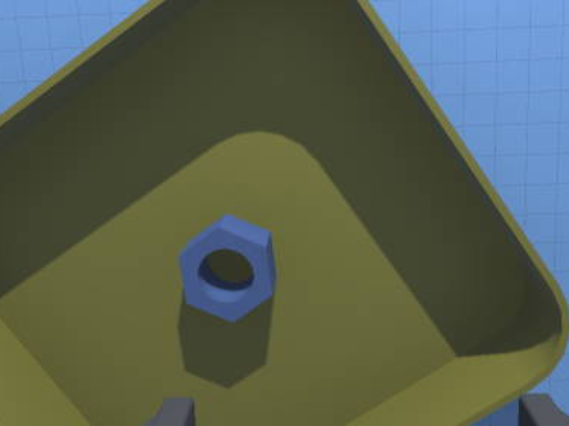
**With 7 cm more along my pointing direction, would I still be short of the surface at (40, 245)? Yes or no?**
Yes

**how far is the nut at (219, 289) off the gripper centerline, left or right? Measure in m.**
Estimate: 0.054 m to the left.

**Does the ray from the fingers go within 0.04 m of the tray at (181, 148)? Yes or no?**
No

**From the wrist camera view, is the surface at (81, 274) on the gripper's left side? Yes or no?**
Yes

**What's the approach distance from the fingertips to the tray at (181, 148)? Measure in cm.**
Roughly 12.4 cm.

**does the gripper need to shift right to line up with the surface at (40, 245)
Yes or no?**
No

